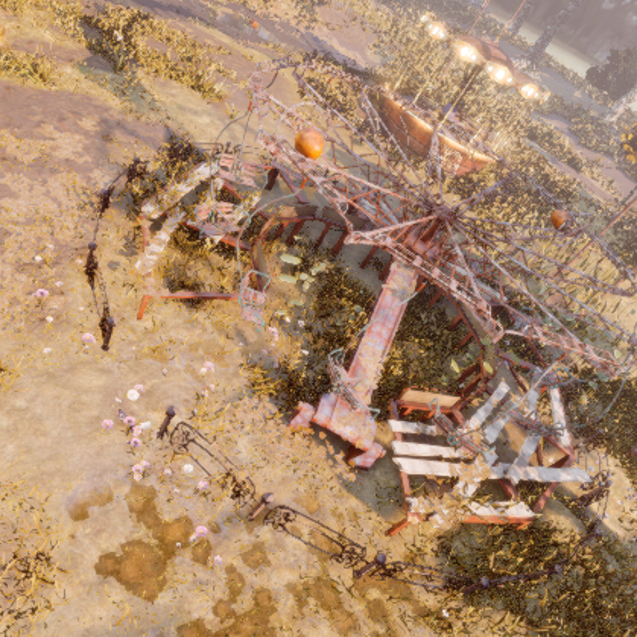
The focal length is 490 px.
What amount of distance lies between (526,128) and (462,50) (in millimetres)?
19554

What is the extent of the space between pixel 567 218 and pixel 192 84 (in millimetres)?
14157

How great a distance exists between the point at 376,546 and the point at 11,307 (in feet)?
24.7

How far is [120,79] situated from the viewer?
55.3 feet

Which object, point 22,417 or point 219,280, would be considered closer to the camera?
point 22,417

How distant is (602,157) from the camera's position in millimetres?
46976

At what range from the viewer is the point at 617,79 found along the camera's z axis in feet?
188

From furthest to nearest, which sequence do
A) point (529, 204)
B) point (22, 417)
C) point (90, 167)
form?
point (529, 204)
point (90, 167)
point (22, 417)

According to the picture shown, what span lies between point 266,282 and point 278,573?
595 centimetres

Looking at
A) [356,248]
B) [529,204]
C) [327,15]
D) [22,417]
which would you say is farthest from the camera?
[327,15]

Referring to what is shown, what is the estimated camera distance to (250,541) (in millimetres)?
7097

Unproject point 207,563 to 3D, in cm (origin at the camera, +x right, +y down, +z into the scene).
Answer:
(-161, 353, 654)

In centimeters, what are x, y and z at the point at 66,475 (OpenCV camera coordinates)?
(-363, 225, 646)

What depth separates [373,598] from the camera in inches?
295

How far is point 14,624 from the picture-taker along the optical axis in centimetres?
502

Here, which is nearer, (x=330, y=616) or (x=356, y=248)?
(x=330, y=616)

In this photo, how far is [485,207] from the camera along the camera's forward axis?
2622 cm

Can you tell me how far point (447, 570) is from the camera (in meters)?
8.10

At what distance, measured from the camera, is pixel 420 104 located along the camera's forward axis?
99.5 ft

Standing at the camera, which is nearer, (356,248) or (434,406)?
(434,406)

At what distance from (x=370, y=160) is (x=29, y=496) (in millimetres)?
21043

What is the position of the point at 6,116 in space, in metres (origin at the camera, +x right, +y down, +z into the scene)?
(-7.82, -5.00, 12.02)

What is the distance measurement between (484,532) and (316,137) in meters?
8.05
